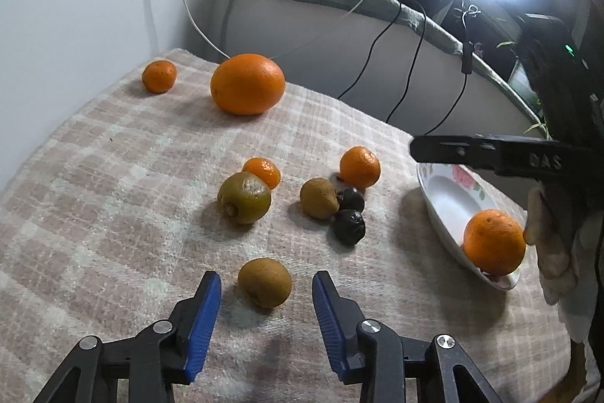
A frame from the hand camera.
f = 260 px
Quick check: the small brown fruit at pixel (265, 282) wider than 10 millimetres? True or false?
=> true
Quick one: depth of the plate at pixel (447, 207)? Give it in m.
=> 0.242
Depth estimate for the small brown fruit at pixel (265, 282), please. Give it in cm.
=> 12.1
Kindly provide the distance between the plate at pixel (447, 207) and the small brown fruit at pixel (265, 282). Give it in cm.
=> 24.2
